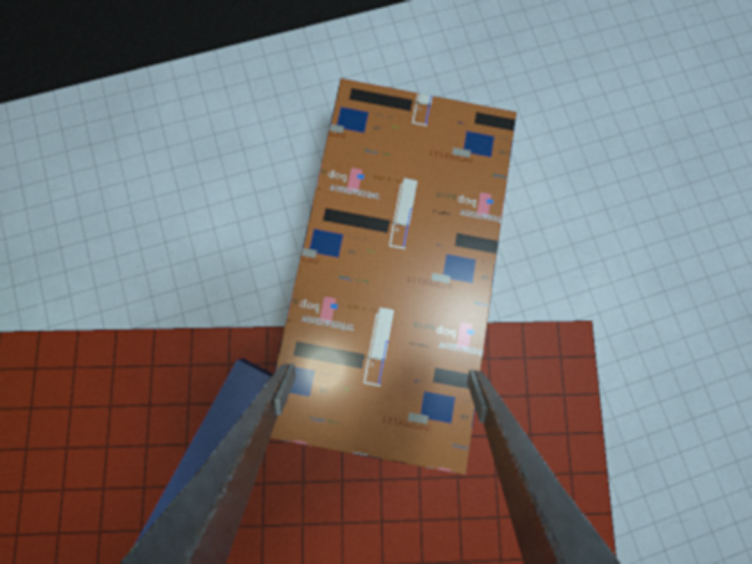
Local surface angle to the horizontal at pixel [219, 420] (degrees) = 0 deg
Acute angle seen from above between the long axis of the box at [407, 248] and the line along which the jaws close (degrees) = 81 deg
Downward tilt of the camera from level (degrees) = 82 deg
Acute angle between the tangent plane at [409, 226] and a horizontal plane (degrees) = 0 deg
